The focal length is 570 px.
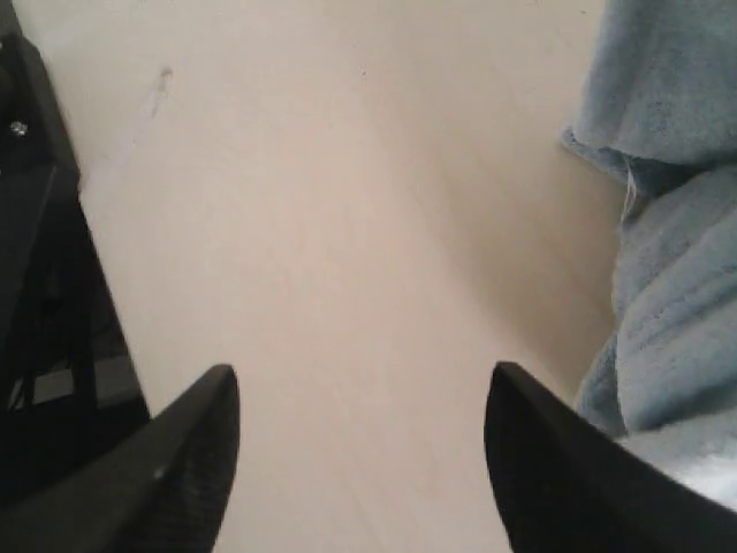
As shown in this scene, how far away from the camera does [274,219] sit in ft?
1.080

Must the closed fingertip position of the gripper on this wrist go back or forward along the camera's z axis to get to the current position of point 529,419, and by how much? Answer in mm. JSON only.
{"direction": "back", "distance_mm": 26}

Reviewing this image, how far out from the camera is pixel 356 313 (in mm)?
306

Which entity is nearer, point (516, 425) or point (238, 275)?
point (516, 425)

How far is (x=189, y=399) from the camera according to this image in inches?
3.81

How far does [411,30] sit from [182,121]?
0.154 m

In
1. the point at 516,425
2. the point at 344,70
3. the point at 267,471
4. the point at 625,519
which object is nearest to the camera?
the point at 625,519

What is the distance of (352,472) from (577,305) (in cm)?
14.1

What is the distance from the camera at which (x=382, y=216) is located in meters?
0.321

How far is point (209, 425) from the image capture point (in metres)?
0.092

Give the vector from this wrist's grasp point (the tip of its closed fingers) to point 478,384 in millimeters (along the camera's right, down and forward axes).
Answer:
(57, 34, 167)

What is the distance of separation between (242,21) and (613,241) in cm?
26.6

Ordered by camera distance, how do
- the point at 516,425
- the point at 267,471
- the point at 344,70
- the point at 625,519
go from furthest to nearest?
the point at 344,70, the point at 267,471, the point at 516,425, the point at 625,519

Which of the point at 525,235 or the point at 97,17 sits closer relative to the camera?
the point at 525,235

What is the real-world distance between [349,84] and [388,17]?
5.2 cm

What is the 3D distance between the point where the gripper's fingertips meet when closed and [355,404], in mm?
178

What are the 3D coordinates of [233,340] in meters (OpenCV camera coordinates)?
(-0.073, 0.048, 0.312)

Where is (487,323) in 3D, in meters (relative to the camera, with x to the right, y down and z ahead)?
(0.063, 0.036, 0.295)

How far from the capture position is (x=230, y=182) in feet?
1.116

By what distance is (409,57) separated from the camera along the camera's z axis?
1.144 ft

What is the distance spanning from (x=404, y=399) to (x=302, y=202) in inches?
4.93

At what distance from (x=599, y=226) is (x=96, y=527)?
28.6 cm

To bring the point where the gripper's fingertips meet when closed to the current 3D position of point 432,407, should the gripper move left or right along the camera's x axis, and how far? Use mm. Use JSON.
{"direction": "right", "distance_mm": 34}

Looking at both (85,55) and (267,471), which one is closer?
(267,471)

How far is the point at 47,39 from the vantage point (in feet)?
1.285

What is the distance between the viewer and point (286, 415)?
0.296m

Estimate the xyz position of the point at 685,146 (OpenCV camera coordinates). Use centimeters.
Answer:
(13.8, -4.6, 24.8)
